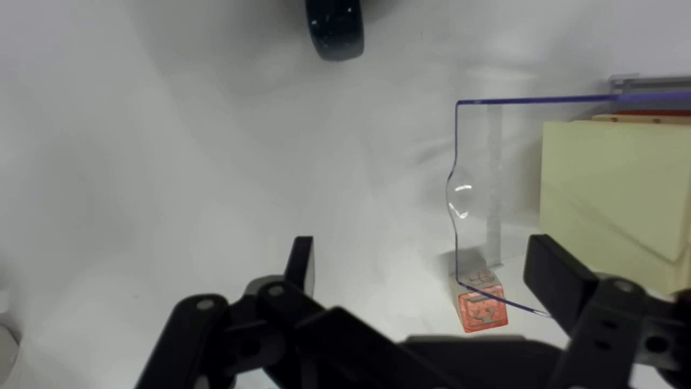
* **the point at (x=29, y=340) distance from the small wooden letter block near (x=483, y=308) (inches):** 14.0
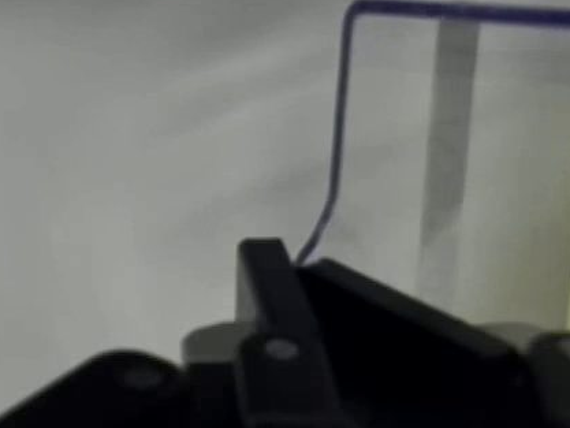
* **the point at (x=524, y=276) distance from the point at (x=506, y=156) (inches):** 1.2
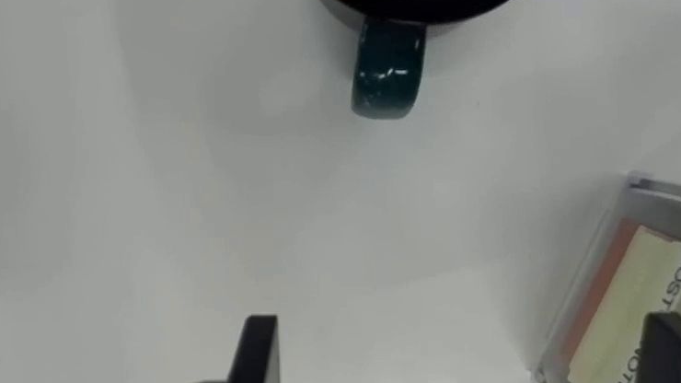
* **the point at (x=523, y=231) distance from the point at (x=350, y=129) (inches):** 4.0
